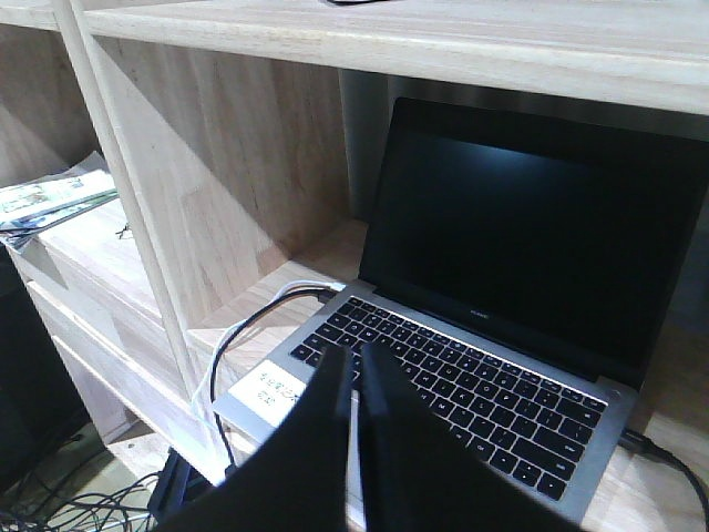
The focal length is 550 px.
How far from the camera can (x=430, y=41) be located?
10.03 inches

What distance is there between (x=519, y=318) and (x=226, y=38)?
35.8cm

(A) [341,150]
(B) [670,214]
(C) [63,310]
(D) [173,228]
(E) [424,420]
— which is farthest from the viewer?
(C) [63,310]

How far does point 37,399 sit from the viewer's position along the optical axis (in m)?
1.332

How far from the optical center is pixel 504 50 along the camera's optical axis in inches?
9.14

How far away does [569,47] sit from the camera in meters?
0.227

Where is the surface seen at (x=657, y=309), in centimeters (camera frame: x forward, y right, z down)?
(45.3, 24.9, 5.0)

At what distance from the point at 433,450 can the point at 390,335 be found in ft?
1.589

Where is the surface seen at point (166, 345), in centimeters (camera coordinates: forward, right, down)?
(66.5, -22.6, 11.6)

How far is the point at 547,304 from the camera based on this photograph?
0.505 metres

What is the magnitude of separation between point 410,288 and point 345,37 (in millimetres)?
355

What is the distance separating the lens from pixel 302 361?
53.9 centimetres

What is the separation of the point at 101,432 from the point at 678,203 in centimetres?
127.6

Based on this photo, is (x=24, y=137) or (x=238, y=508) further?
(x=24, y=137)

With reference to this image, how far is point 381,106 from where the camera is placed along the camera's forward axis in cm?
72.1

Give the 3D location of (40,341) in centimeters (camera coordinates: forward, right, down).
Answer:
(130.6, -74.1, 21.9)

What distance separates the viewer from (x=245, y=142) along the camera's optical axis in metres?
0.593

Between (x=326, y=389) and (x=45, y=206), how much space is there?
3.037 ft

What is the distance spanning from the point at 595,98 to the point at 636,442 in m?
0.327

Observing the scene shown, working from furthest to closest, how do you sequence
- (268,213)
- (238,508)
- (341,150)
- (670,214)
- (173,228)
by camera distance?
(341,150), (268,213), (173,228), (670,214), (238,508)

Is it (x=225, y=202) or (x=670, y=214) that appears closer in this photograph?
(x=670, y=214)

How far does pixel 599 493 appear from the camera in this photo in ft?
1.346

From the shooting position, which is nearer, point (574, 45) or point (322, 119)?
point (574, 45)
